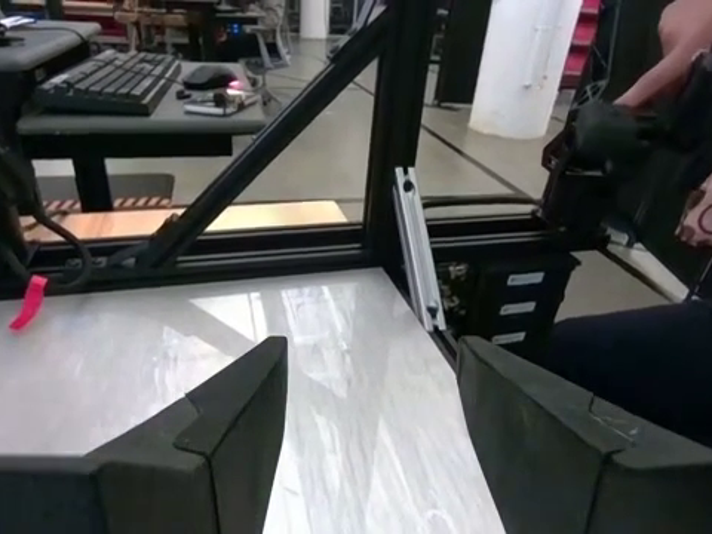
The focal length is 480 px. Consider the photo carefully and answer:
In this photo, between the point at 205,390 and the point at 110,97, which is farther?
the point at 110,97

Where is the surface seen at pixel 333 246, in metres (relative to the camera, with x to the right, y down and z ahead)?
(-0.024, -0.020, 0.489)

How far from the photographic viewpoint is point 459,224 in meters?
0.558

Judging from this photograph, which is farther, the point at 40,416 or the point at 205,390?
the point at 40,416

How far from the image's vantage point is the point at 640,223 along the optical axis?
2.442 metres

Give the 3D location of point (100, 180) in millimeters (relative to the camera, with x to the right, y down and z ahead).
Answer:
(-646, -219, 1173)

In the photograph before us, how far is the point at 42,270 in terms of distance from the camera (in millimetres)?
408

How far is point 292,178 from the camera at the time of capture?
2.675 metres

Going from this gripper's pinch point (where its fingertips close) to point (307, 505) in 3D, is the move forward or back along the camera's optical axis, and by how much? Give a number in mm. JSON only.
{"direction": "forward", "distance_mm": 149}

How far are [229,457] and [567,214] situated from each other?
1.853ft

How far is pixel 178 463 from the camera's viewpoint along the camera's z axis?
0.054 meters

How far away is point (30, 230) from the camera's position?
462 millimetres

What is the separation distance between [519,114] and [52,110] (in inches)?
141.53

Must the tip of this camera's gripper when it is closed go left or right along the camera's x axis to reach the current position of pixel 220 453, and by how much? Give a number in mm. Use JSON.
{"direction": "left", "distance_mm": 22}

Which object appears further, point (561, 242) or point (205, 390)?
point (561, 242)

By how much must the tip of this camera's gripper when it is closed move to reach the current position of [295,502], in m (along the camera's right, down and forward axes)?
(-0.037, 0.109, 0.150)

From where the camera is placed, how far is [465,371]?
0.332ft

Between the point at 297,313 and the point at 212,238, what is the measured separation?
0.430ft

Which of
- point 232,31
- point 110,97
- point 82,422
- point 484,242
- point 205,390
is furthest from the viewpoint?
point 232,31

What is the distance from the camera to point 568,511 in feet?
0.218

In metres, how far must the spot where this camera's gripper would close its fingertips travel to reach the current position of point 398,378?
0.253

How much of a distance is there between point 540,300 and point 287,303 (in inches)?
12.16

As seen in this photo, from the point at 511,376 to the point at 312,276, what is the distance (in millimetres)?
388

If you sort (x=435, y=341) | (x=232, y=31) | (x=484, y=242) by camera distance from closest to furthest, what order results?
(x=435, y=341) → (x=484, y=242) → (x=232, y=31)

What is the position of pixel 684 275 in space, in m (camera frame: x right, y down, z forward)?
(1.423, 0.036, 2.145)

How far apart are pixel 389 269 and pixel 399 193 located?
7.9 centimetres

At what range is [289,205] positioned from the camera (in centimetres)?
60.8
